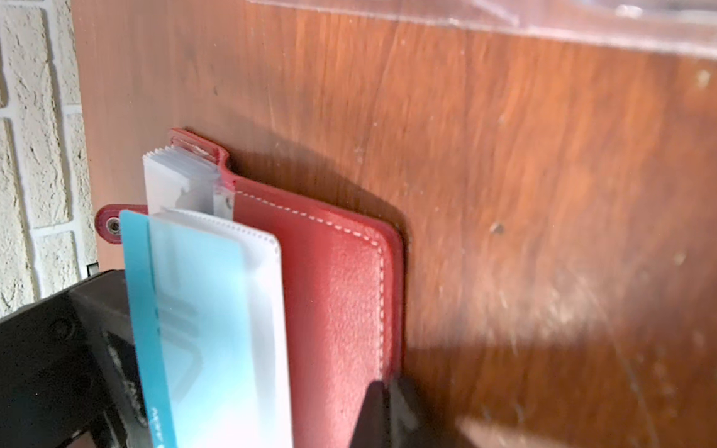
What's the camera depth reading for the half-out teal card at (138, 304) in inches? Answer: 6.0 inches.
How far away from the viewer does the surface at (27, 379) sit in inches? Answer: 6.5 inches.
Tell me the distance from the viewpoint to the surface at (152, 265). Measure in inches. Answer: 5.6 inches.
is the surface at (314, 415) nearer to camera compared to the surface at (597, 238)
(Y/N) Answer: N.
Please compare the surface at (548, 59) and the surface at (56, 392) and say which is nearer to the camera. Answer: The surface at (548, 59).
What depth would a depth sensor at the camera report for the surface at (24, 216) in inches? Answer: 22.3 inches.
